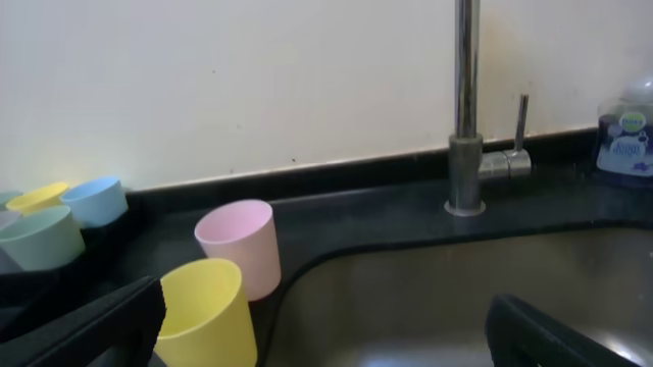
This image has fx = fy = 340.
If the screen darkens row by row starting at the bottom, which of the faucet or the yellow cup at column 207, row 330 goes dark first?
=> the yellow cup
If the arm drove the camera straight at either of the faucet or the yellow cup at the same speed, which would leave more time to stop before impact?
=> the faucet
To set a cup down as far from the yellow cup as possible, which side of the image should it go on, left or right?
=> right
With focus locked on the yellow cup, does the faucet sit behind the focus or in front of the focus?
=> behind the focus
If you widened the canvas to add room next to the yellow cup on the side away from the faucet, which edge would you extend, right or left?
=> left
If you push the faucet sideways from its left side, as seen from the camera, does it move away from the gripper or toward the gripper?
=> away from the gripper
